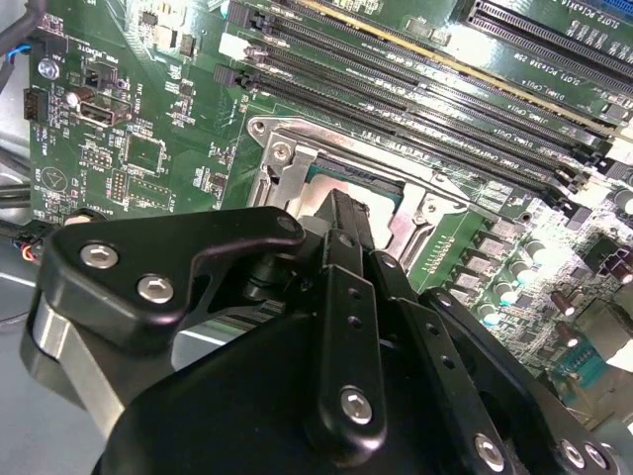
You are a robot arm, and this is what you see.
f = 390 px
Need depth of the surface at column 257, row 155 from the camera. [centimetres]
The surface at column 257, row 155 sits about 17.3 cm away.

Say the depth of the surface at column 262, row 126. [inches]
Estimated at 6.6 in.

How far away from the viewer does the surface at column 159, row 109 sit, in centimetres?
Roughly 16.6 cm.

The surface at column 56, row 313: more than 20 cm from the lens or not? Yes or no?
no

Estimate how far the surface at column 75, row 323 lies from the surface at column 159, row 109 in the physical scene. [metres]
About 0.122 m apart.

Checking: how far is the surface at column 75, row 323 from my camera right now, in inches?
The surface at column 75, row 323 sits about 2.7 in away.

